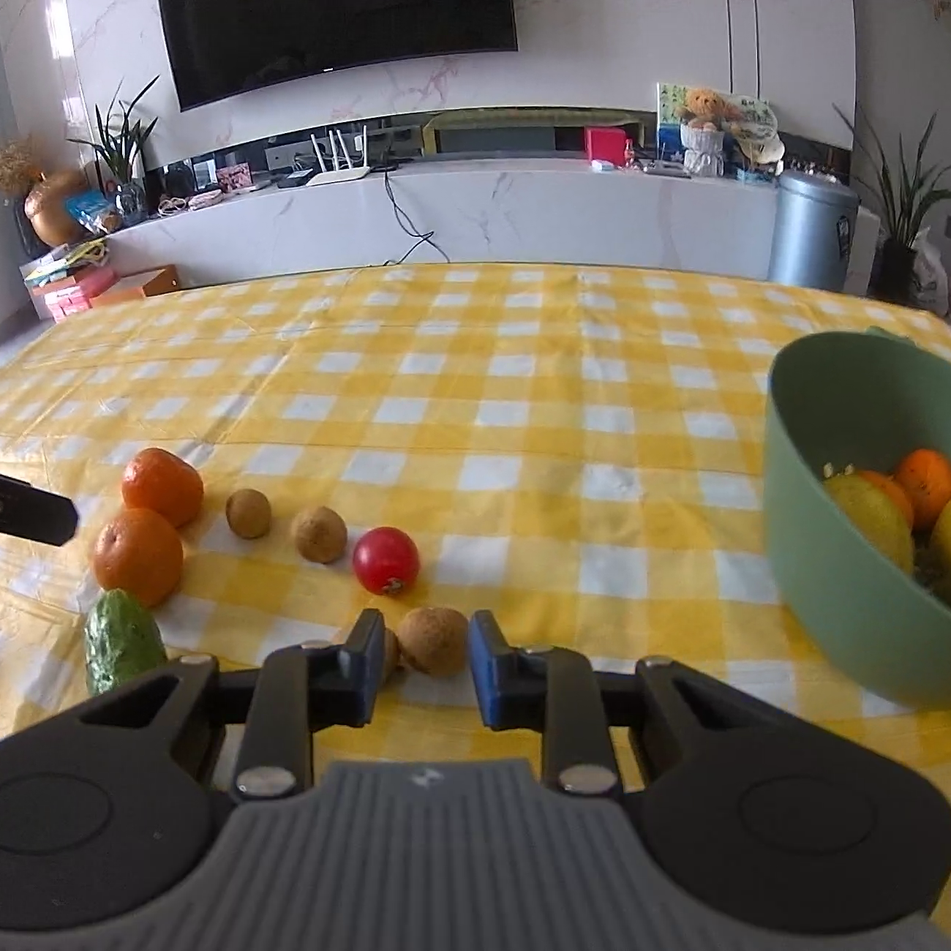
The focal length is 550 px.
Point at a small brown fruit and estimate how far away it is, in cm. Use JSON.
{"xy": [432, 641], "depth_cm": 19.3}
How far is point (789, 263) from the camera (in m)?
1.208
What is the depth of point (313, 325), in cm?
44.9
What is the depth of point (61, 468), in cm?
34.5
